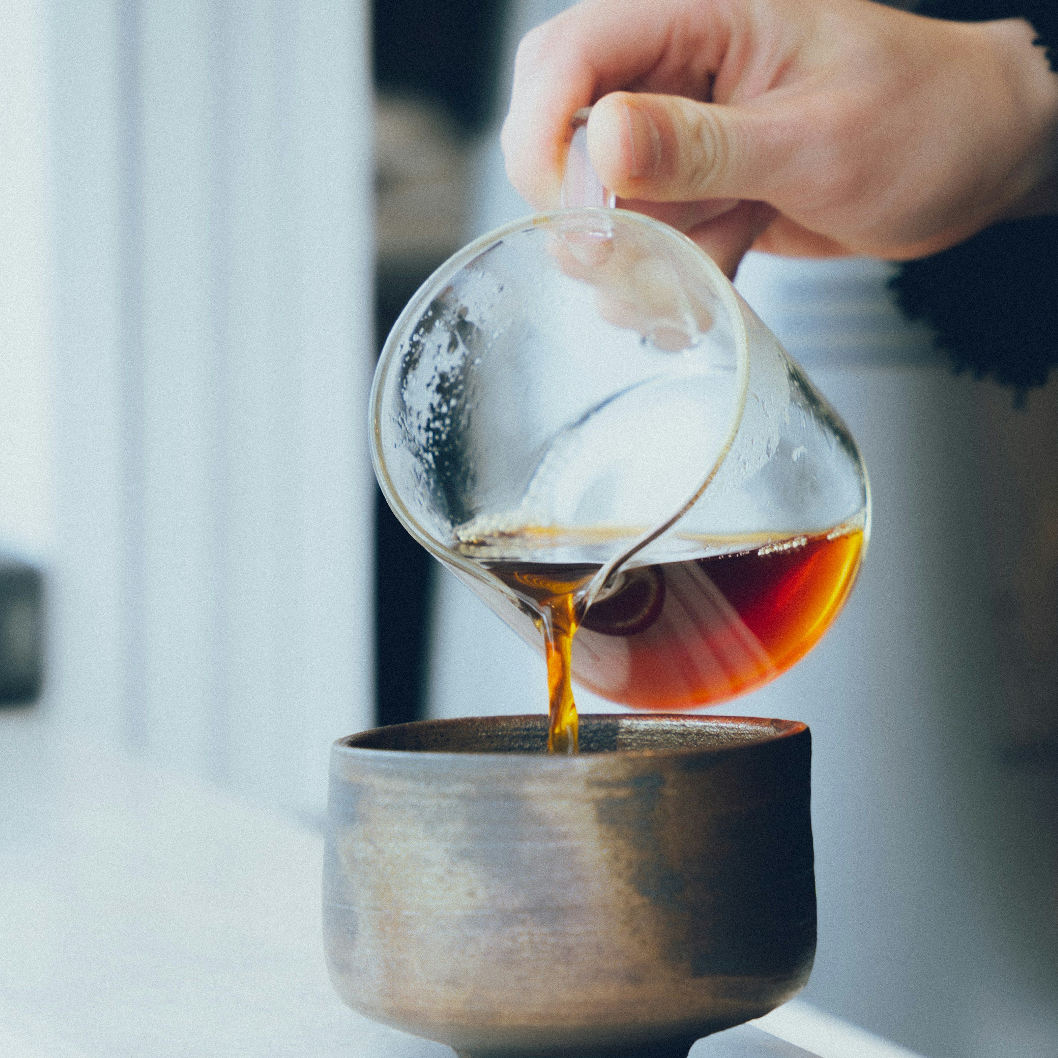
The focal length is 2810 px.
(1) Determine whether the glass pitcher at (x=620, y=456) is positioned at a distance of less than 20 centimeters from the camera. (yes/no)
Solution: no
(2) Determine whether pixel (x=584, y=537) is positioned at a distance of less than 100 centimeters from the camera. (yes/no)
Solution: yes
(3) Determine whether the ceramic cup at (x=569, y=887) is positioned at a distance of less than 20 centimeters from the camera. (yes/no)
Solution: no
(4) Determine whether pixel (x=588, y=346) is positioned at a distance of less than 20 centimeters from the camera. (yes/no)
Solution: no
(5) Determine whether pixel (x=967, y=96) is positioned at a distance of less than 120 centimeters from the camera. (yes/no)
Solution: yes
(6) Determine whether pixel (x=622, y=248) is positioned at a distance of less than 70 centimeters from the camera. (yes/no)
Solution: yes
